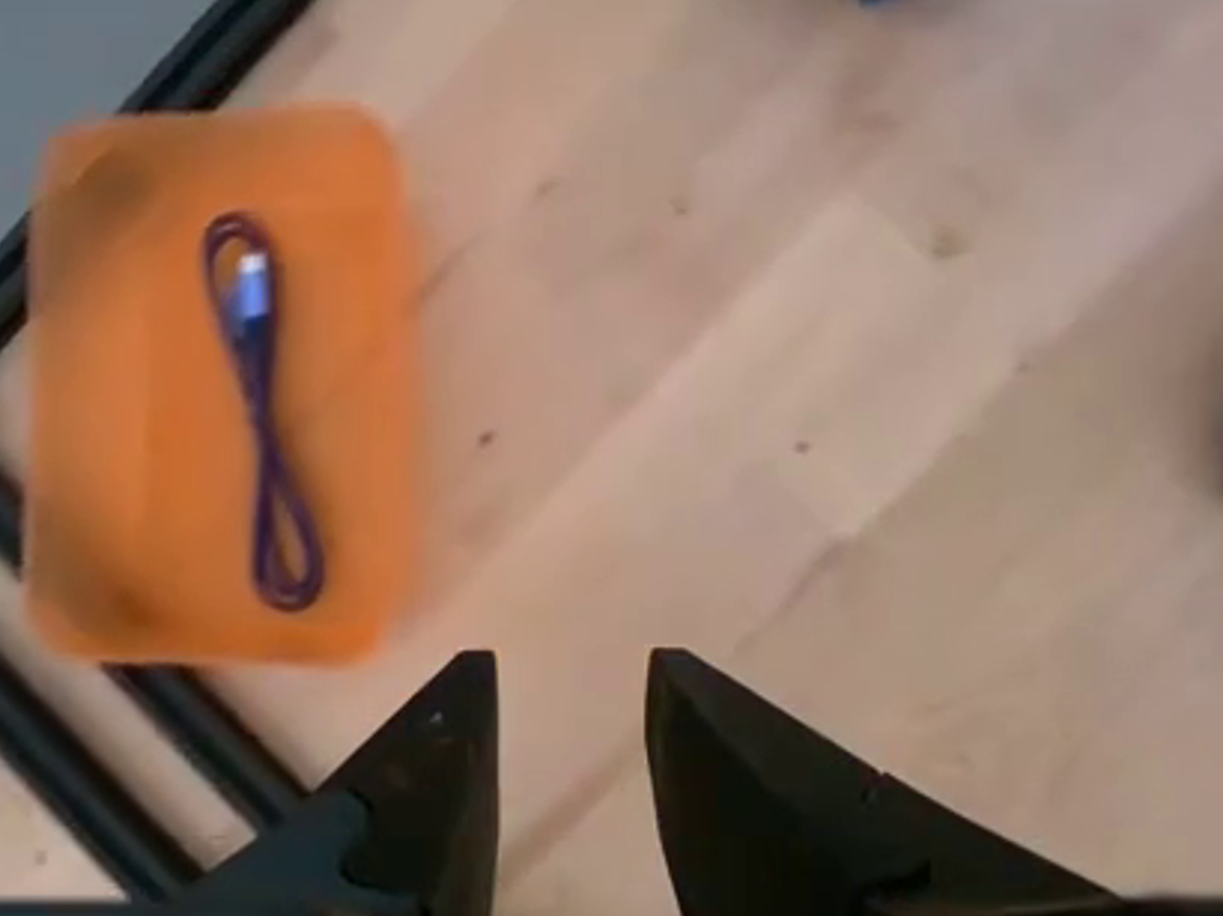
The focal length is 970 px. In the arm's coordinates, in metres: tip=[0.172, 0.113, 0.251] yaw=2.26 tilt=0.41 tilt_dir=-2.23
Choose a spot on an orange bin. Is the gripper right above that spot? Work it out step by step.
Orange bin: at (90, 365)
Where the gripper would land: (581, 608)
Error right in the image ≈ -0.182 m
Error up in the image ≈ 0.092 m
Image right, in the arm's axes = (cos(yaw), sin(yaw)) = (cos(2.26), sin(2.26)) = (-0.636, 0.772)
Image up, in the arm's axes = (-sin(yaw), cos(yaw)) = (-0.772, -0.636)
Move = error right · image right + error up · image up = -0.182 · (-0.636, 0.772) + 0.092 · (-0.772, -0.636) = (0.045, -0.199) m
New position = tip + move = (0.172, 0.113) + (0.045, -0.199) = (0.217, -0.086) m
Length of the move = √(0.045² + (-0.199)²) = 0.204 m
Lined up (within 0.02 m)? 0.204 ≥ 0.02, so no
